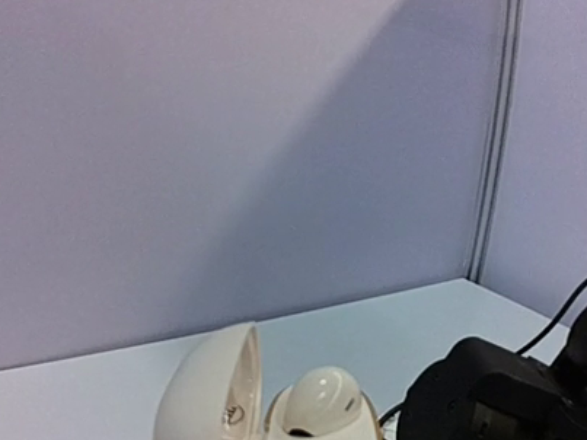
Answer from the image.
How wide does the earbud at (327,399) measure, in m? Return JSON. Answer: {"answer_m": 0.014}
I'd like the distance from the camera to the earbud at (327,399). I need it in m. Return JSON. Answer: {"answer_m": 0.093}
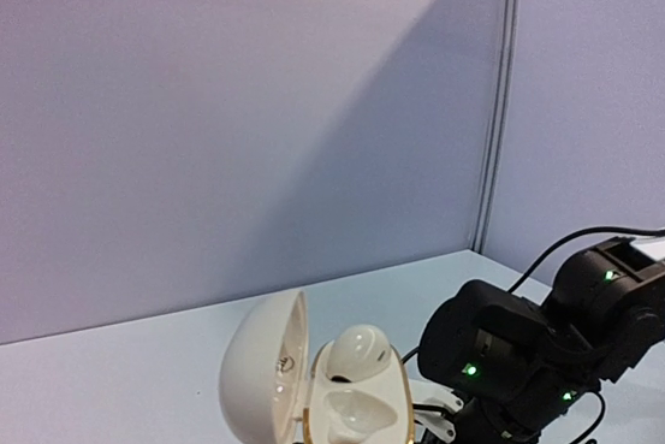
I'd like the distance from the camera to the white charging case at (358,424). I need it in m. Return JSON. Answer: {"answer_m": 0.079}
